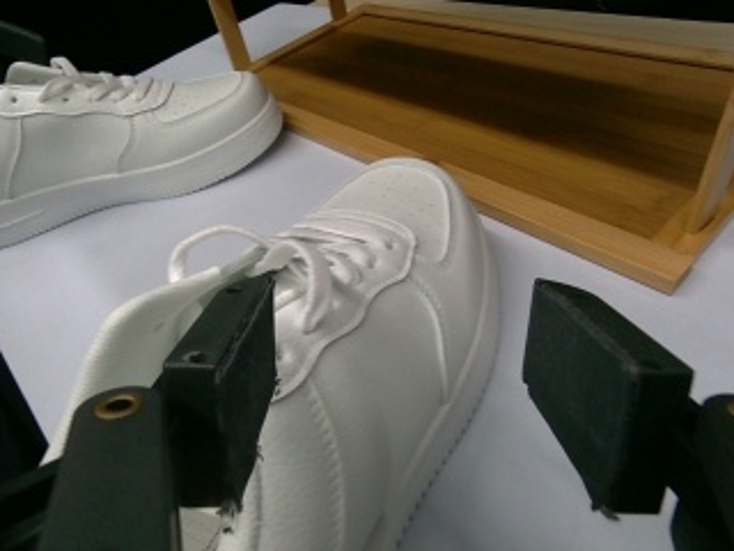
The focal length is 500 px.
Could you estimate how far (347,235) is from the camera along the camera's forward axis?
208 millimetres

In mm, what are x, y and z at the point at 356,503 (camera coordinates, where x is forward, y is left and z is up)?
(148, 3, -68)

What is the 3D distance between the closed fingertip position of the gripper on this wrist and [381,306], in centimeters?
6.7

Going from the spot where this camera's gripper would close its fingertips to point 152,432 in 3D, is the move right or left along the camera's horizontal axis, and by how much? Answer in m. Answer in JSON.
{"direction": "left", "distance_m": 0.031}

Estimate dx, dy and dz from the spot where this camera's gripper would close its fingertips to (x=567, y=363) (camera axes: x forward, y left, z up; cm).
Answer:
(-2.5, -2.9, -0.9)

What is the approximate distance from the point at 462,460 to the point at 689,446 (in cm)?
14.4

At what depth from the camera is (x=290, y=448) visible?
0.413 feet

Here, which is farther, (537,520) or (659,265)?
(659,265)

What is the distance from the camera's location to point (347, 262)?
186mm

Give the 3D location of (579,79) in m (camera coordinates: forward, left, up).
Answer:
(0.379, -0.160, 0.148)

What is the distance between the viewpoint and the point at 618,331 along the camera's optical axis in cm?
7.9

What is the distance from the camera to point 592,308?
0.087 meters

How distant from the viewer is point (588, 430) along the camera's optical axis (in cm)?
8.1

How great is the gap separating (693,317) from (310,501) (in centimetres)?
19.1

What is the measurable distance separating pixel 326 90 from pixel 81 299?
275mm

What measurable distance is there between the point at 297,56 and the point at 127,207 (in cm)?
25.6

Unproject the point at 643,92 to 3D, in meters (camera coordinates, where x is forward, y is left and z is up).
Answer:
(0.350, -0.192, 0.127)

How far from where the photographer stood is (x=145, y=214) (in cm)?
38.1

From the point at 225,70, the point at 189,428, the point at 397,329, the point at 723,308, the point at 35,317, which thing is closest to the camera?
the point at 189,428

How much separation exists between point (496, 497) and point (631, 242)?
0.473 feet

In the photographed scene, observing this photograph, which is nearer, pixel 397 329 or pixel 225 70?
pixel 397 329

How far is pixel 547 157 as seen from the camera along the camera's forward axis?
0.320 metres

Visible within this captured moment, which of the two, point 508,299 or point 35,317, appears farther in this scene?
point 35,317

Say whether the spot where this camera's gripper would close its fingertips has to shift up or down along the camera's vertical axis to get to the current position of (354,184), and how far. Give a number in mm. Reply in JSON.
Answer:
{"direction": "up", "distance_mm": 53}

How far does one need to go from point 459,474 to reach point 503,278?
0.107 meters

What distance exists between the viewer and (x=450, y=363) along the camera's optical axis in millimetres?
192

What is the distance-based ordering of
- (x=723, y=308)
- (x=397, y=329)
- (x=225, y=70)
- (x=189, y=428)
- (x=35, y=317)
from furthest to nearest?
(x=225, y=70)
(x=35, y=317)
(x=723, y=308)
(x=397, y=329)
(x=189, y=428)
